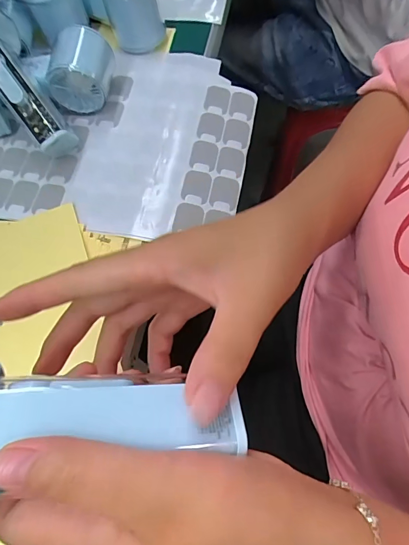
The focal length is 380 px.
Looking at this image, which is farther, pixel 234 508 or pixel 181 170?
pixel 181 170

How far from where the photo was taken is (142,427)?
148 millimetres

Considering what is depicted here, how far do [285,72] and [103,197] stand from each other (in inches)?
19.66

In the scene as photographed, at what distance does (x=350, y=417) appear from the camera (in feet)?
1.08

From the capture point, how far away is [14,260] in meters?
0.32

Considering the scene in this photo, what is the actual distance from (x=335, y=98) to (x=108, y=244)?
0.56 metres

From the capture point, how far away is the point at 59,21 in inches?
16.38

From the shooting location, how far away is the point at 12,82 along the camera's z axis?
0.33 m

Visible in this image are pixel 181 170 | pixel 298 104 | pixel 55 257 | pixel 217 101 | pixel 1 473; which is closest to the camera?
pixel 1 473

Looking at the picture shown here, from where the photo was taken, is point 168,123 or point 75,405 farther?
point 168,123

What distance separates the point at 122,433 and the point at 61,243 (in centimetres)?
22.1

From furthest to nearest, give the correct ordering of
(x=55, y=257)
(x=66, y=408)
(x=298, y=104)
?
(x=298, y=104), (x=55, y=257), (x=66, y=408)

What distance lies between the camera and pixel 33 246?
32.6cm

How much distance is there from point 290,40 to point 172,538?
2.435 ft

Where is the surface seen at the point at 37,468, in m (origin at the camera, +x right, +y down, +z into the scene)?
(-0.053, 0.061, 0.119)

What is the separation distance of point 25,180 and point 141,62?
0.608 ft

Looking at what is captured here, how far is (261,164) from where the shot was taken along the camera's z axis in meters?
0.99

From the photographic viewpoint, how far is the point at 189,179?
1.156 ft

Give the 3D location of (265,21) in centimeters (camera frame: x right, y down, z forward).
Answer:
(11.3, -46.4, 70.3)

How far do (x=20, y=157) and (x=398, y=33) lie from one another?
0.61 meters

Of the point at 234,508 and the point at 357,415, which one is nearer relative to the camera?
the point at 234,508

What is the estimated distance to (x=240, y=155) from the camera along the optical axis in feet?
1.22

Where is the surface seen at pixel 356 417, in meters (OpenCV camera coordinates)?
(0.129, 0.124, 0.324)
